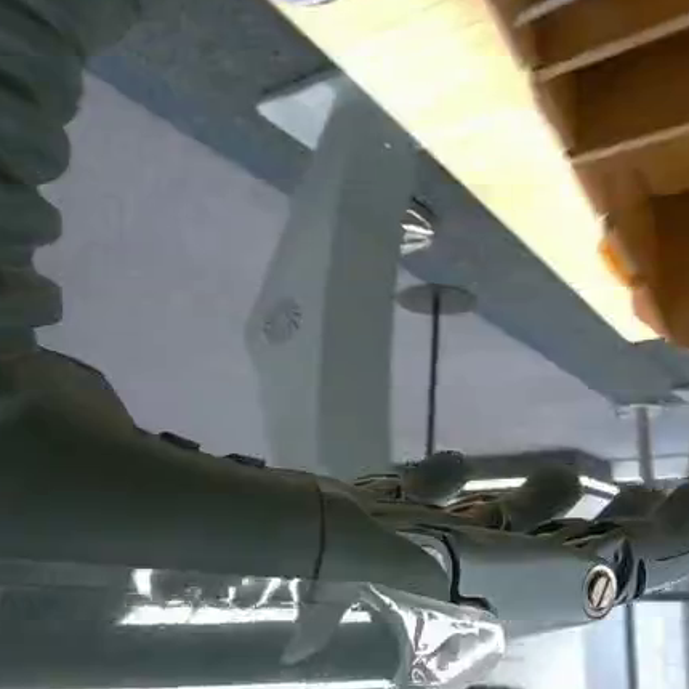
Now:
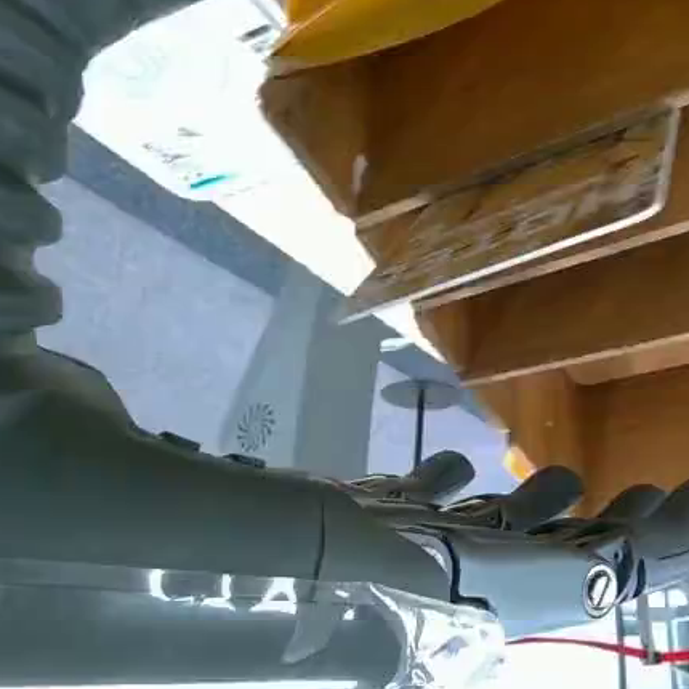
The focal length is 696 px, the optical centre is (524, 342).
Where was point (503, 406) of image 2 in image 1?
[603, 187]
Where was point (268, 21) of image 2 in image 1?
out of view
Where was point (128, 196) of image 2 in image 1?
[142, 88]
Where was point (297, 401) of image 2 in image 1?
[321, 294]
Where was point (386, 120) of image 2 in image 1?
out of view
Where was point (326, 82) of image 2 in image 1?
out of view
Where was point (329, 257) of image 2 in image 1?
[399, 88]
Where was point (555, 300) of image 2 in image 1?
[658, 77]
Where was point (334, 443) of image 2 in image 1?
[357, 336]
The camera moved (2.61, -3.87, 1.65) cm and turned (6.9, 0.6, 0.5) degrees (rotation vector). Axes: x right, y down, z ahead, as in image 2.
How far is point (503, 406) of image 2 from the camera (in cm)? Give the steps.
Match in image 1: (603, 187)
Lens distortion: small
Corrected for the turn = (603, 187) rotated by (-6.9, -0.6, -0.5) degrees = (593, 273)
Disparity in y = 273 - 406 = -133 px
Pixels from centre = 273 - 342 = -69 px
Depth = (focal length * move down - pixels from centre * move ahead) / disparity = (696 * (-3.87) - (-69) * 1.65) / (-133) = (-2693.52 - (-113.85)) / (-133) = -2579.67 / (-133) = 19.4 cm
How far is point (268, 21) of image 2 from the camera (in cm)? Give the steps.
Match in image 1: out of view, so can't triangulate
Estimated depth ~ 16.5 cm
